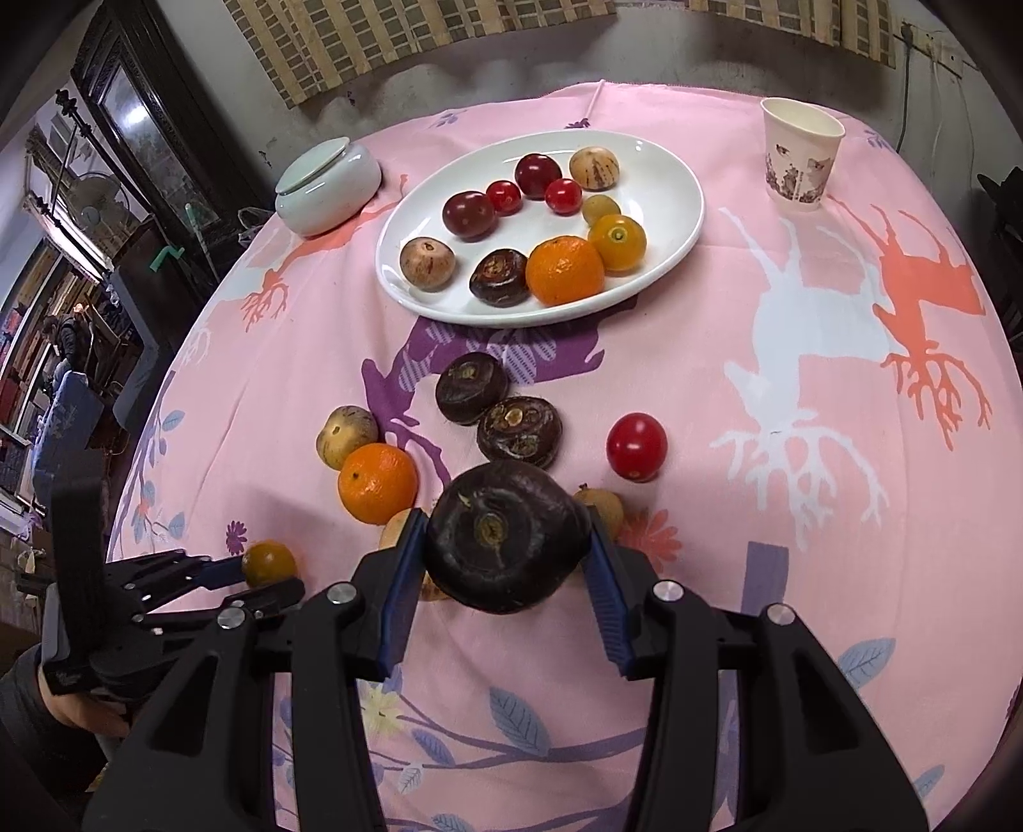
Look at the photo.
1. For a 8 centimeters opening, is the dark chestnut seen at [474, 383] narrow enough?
Yes.
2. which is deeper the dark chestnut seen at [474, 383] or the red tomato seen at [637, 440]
The dark chestnut, it's more distant.
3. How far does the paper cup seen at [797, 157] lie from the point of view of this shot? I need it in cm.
It's 18.2 centimeters away.
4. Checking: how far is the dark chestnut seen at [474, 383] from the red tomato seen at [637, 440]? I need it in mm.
My estimate is 93 millimeters.
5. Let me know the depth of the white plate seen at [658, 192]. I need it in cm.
It's about 26.1 centimeters away.
